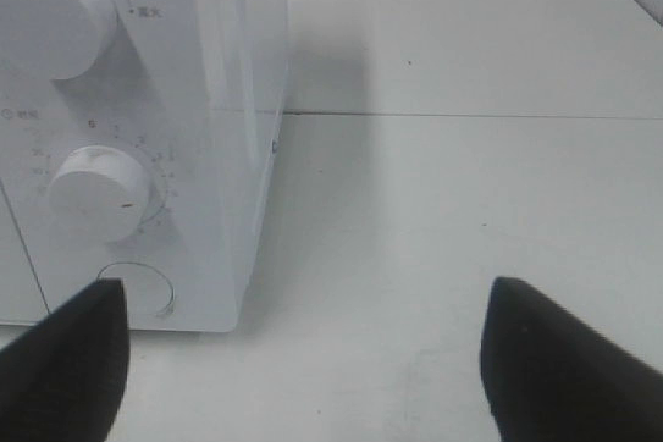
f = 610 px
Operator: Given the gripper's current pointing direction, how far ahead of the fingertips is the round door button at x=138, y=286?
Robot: about 14.9 centimeters
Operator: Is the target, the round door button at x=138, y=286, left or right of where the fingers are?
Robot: left
